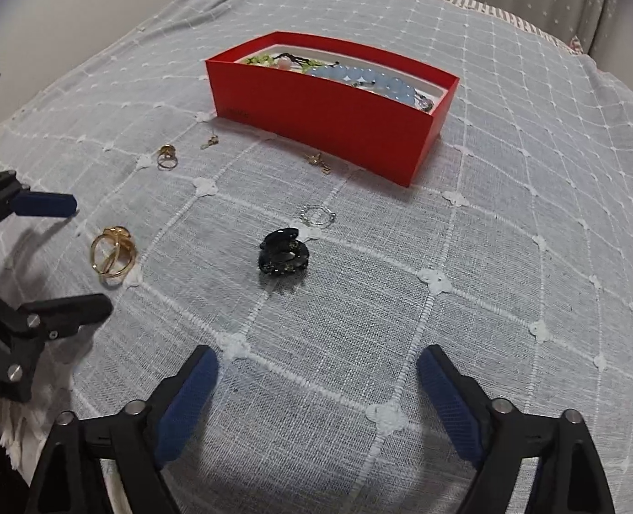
Q1. please estimate depth for the surface at <303, 395>
In centimetres, please.
A1. 10.5cm.

Q2. Please report the distance between the lens and the surface at <366, 165>. In centimetres, please.
A2. 18.3cm.

Q3. How far into the scene is the surface at <210, 466>, counting from the camera (centimetres)?
A3. 8.4cm.

Q4. Can you tell how far the surface at <83, 318> is from the camera (centimetres)?
A4. 10.0cm.

Q5. What's the distance to the surface at <230, 398> from the camera position (centimetres)?
A5. 10.2cm.

Q6. At what distance from the camera does the surface at <318, 509> appear (centimetres)?
A6. 7.7cm.

